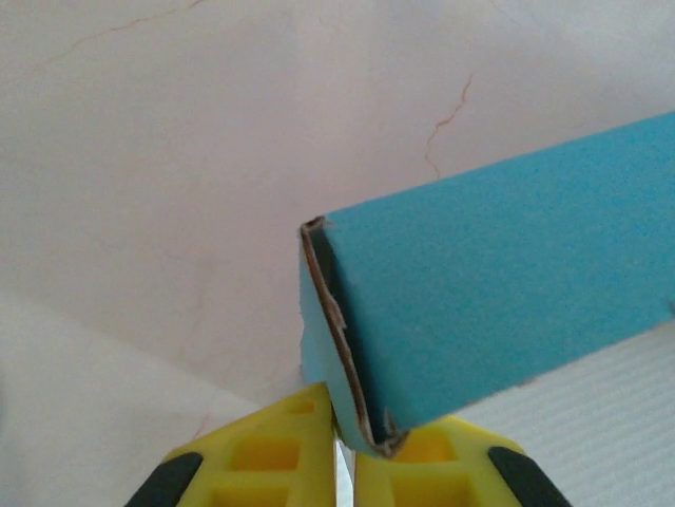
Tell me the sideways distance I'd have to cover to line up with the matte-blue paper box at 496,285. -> right by 0.7 inches
